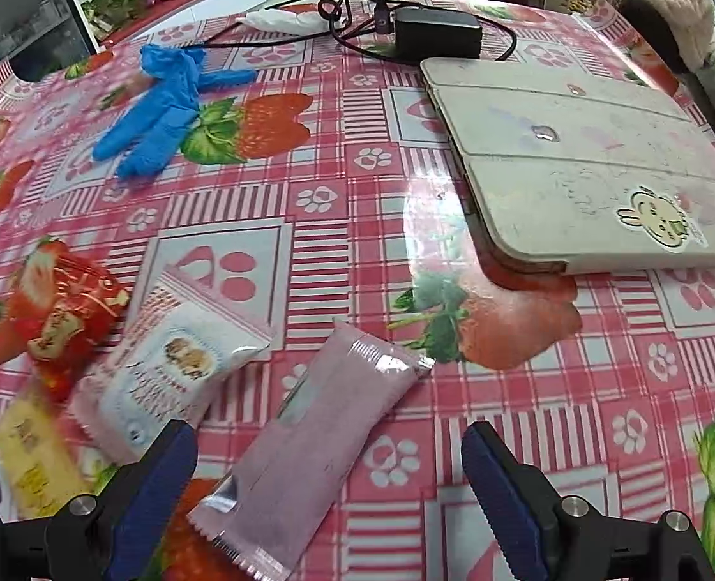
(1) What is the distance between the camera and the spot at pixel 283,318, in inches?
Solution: It's roughly 6.0 in from the lens.
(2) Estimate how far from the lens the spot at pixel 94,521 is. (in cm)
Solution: The depth is 5.7 cm.
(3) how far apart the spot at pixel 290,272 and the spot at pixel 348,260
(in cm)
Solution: Around 2.5 cm, point to point.
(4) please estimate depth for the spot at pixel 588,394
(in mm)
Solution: Looks like 129 mm.
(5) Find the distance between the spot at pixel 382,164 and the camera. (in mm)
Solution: 196 mm, roughly.
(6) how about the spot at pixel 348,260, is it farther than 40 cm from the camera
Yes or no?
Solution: No.
